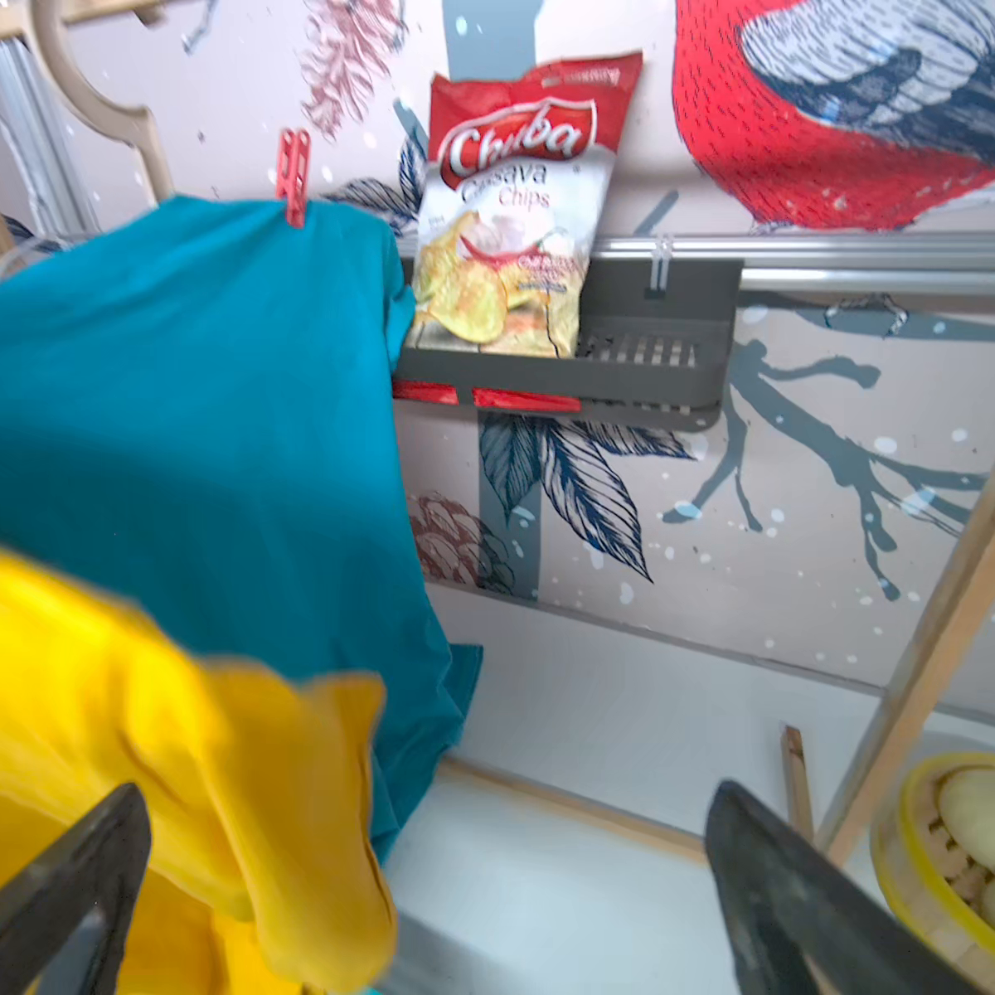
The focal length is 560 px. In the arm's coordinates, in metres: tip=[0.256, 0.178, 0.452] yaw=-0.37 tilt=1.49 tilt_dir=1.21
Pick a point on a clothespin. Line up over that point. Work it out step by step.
Clothespin: pixel (300, 167)
Spot straight below the gripper: below the image
Offset right in the image ≈ -0.081 m
Offset up in the image ≈ 0.378 m
Image right, in the arm's axes = (cos(yaw), sin(yaw)) = (cos(-0.37), sin(-0.37)) = (0.932, -0.362)
Image up, in the arm's axes = (-sin(yaw), cos(yaw)) = (0.362, 0.932)
Move = offset right · image right + offset up · image up = -0.081 · (0.932, -0.362) + 0.378 · (0.362, 0.932) = (0.061, 0.382) m
Target = tip + move = (0.256, 0.178) + (0.061, 0.382) = (0.317, 0.560) m
Length of the move = √(0.061² + 0.382²) = 0.387 m
Lined up to begin with (within 0.02 m)? 0.387 ≥ 0.02, so no
